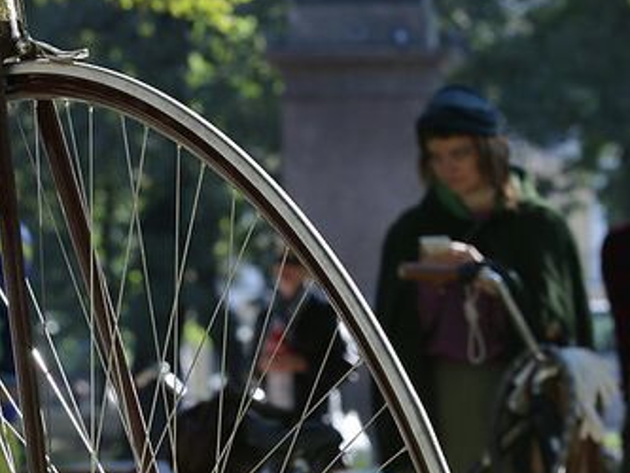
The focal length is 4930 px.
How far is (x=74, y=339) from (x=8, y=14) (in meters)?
72.1

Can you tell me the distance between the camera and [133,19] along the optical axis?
6810 centimetres

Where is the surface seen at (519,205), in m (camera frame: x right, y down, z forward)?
(0.59, -0.09, 14.28)

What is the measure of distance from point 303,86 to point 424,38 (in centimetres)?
113

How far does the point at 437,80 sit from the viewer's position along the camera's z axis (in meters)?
36.9

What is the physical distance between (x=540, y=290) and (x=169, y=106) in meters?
8.38

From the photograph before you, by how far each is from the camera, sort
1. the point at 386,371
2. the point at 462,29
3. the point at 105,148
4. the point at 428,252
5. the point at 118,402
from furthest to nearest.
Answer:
the point at 462,29 > the point at 105,148 > the point at 428,252 > the point at 118,402 > the point at 386,371

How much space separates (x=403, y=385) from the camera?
540 cm

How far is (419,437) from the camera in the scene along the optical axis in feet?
17.5

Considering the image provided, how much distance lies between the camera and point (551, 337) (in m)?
14.0

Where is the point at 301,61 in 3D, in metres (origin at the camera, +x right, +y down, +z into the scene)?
(-0.10, -1.28, 36.20)

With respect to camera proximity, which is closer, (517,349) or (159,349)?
(159,349)

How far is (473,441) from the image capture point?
14.0 m

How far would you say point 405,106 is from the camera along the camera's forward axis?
3626cm

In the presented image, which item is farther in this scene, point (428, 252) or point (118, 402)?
point (428, 252)

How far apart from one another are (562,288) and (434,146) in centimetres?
57

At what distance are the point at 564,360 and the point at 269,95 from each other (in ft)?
210

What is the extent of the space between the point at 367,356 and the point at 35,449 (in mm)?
896

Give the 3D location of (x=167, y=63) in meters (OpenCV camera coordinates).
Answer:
(-2.05, -2.41, 68.65)

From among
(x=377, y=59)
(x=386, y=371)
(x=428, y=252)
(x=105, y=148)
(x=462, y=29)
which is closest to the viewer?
(x=386, y=371)

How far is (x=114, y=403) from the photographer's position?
21.5 feet

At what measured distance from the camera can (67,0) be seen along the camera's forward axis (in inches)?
2671

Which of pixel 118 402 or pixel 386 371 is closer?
pixel 386 371
